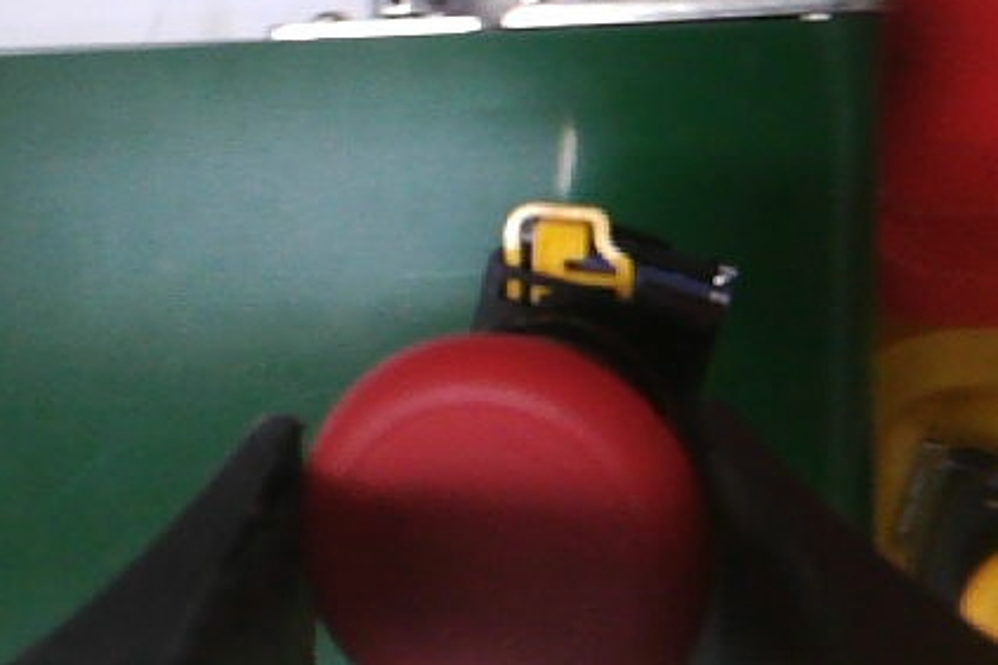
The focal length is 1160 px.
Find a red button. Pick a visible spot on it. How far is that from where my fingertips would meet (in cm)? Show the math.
Where the fingertips would meet: pixel (511, 503), depth ~ 11.7 cm
Red button: pixel (506, 536), depth ~ 9.9 cm
Forward = object depth - fingertip depth = 9.9 - 11.7 = -1.8 cm
Right of the fingertips ~ -0.1 cm
Down from the fingertips ~ -0.2 cm
Distance = sqrt(forward**2 + right**2 + down**2) = sqrt((-1.8)**2 + (-0.1)**2 + (-0.2)**2) = 1.8 cm
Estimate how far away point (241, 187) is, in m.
0.251
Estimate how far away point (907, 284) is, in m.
0.275
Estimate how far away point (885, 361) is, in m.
0.276
